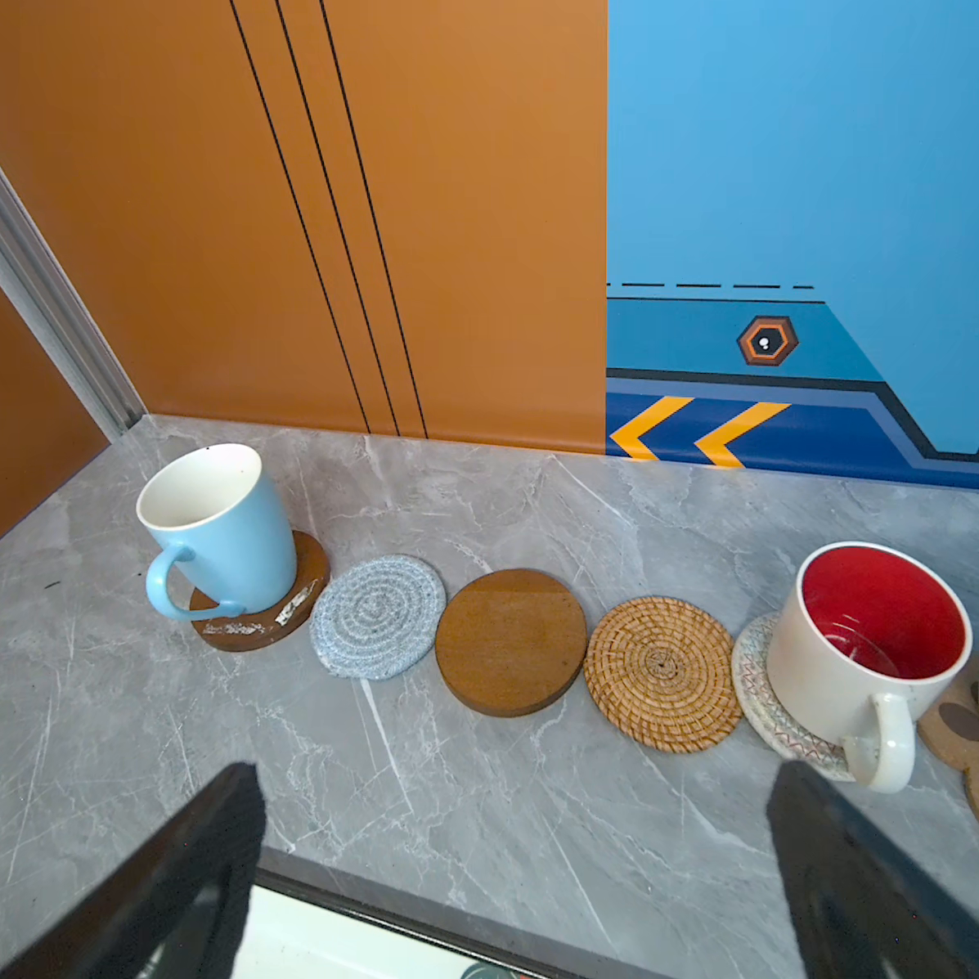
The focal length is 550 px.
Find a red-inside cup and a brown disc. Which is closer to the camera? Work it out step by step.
Red-inside cup: at (883, 611), depth ≈ 34.2 cm
Brown disc: at (513, 625), depth ≈ 40.2 cm
Compare the depths: 34.2 < 40.2
Closer to the camera: red-inside cup
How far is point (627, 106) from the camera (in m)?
0.385
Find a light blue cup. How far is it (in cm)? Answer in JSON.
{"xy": [235, 505], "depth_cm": 36.6}
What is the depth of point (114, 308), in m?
0.623
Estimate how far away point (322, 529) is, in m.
0.510
